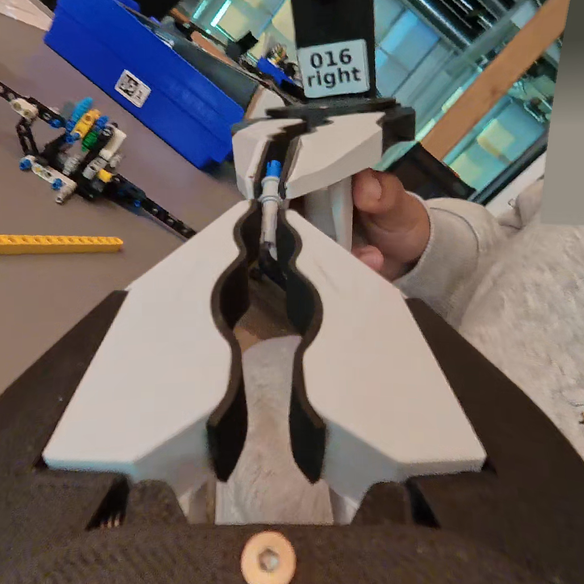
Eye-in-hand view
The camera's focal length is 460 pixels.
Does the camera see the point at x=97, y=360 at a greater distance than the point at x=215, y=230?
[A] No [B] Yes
A
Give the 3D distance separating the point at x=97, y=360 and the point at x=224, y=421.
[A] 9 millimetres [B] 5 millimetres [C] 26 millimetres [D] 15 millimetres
C
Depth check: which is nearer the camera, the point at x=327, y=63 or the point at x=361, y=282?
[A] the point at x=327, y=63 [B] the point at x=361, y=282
B
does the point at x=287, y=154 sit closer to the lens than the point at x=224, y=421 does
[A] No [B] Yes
A
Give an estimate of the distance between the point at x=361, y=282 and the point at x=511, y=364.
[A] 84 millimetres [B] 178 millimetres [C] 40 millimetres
B
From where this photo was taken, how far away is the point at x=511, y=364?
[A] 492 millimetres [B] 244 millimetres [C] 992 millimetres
B
